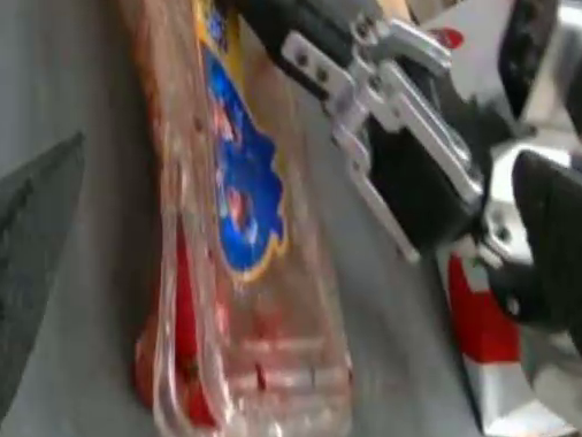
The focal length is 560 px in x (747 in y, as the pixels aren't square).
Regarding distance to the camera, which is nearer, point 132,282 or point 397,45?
point 132,282

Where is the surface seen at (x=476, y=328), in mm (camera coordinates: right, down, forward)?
(155, 68, 485)

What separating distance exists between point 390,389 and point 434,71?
0.559 feet

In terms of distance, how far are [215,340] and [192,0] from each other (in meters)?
0.093

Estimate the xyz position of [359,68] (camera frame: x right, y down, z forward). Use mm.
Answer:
(27, -45, 222)

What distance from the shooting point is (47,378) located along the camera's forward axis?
6.04 inches

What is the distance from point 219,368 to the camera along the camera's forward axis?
163mm

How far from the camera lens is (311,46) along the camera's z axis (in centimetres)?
21.9

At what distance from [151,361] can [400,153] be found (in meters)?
0.113

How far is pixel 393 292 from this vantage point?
0.418 m

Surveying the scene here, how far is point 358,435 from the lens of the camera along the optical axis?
30.7cm

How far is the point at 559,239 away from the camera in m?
0.112

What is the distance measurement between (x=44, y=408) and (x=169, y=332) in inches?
1.45

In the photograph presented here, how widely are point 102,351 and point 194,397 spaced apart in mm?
34

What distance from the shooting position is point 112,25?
0.221 meters

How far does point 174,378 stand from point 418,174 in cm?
11.2

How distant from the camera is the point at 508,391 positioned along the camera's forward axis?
47.5 cm

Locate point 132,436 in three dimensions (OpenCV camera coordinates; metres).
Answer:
(-0.050, 0.051, 0.174)

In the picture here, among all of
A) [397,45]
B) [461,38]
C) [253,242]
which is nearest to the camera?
[253,242]

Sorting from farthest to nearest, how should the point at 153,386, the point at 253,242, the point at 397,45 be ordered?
the point at 397,45, the point at 253,242, the point at 153,386

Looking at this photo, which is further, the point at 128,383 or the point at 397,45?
the point at 397,45

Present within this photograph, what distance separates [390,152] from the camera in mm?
222
